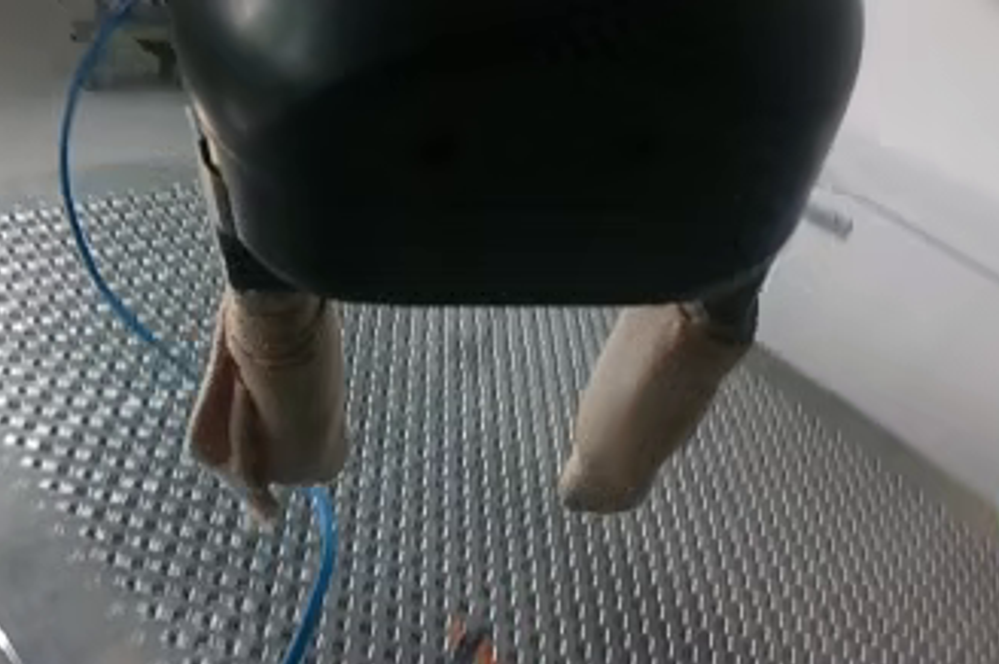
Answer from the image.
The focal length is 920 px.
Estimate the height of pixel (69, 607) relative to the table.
0.0cm

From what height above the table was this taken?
41.3cm

